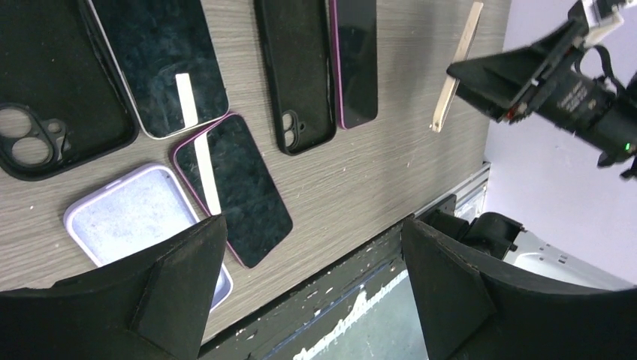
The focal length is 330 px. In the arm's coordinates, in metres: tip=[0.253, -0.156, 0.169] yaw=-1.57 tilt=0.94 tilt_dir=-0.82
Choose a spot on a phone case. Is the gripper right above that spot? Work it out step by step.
Phone case: pixel (291, 19)
Going straight down, the gripper lands at: (177, 165)
Gap right in the image ≈ 0.114 m
Gap up in the image ≈ 0.117 m
Image right, in the arm's axes = (cos(yaw), sin(yaw)) = (cos(-1.57), sin(-1.57)) = (0.001, -1.000)
Image up, in the arm's axes = (-sin(yaw), cos(yaw)) = (1.000, 0.001)
Move = gap right × image right + gap up × image up = 0.114 × (0.001, -1.000) + 0.117 × (1.000, 0.001) = (0.117, -0.114) m
New position = tip + move = (0.253, -0.156) + (0.117, -0.114) = (0.370, -0.270) m
Distance to move = √(0.117² + (-0.114)²) = 0.163 m
Lined up (within 0.02 m)? 0.163 ≥ 0.02, so no
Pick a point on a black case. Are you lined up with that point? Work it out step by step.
Black case: pixel (60, 82)
Going straight down, the gripper lands at: (177, 165)
Gap right in the image ≈ -0.063 m
Gap up in the image ≈ 0.061 m
Image right, in the arm's axes = (cos(yaw), sin(yaw)) = (cos(-1.57), sin(-1.57)) = (0.001, -1.000)
Image up, in the arm's axes = (-sin(yaw), cos(yaw)) = (1.000, 0.001)
Move = gap right × image right + gap up × image up = -0.063 × (0.001, -1.000) + 0.061 × (1.000, 0.001) = (0.061, 0.063) m
New position = tip + move = (0.253, -0.156) + (0.061, 0.063) = (0.314, -0.093) m
Distance to move = √(0.061² + 0.063²) = 0.088 m
Lined up (within 0.02 m)? 0.088 ≥ 0.02, so no
